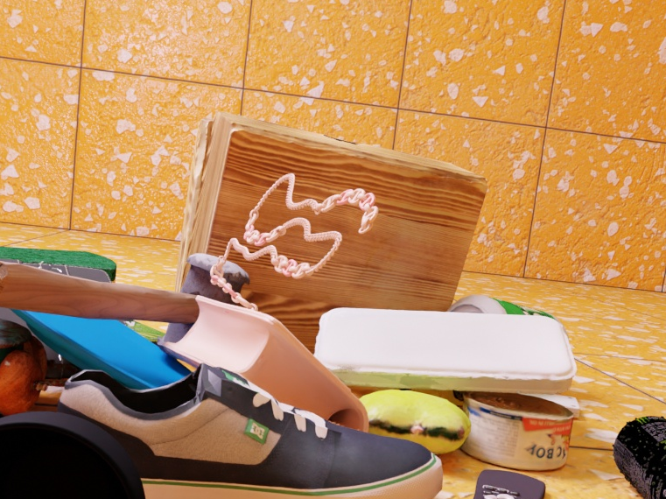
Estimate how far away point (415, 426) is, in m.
0.59
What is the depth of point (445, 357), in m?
0.66
